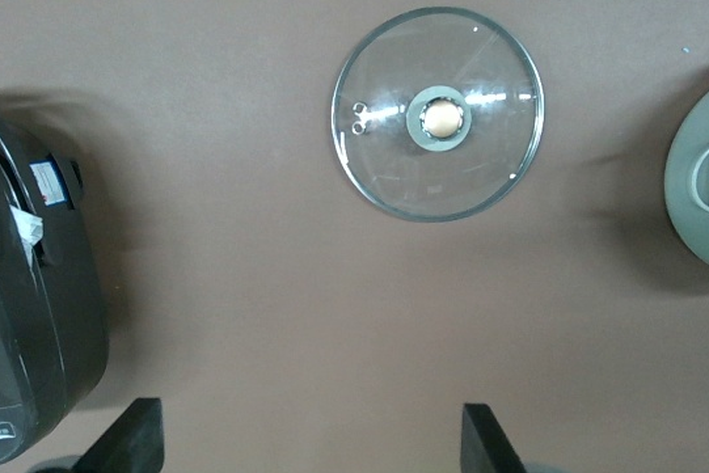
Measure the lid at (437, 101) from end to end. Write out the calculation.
Physical span ~ 23.9 cm
Edges: (437, 8), (437, 220)
Span in the image = 220 - 8 = 212 px
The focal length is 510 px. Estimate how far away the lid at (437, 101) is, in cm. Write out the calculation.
Depth = focal length * physical span / span in the image = 510 * 23.9 / 212 = 57.5 cm
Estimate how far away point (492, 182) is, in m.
0.600
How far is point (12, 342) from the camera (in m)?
0.456
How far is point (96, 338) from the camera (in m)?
0.580
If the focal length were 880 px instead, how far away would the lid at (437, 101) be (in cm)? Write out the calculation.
Depth = focal length * physical span / span in the image = 880 * 23.9 / 212 = 99.2 cm
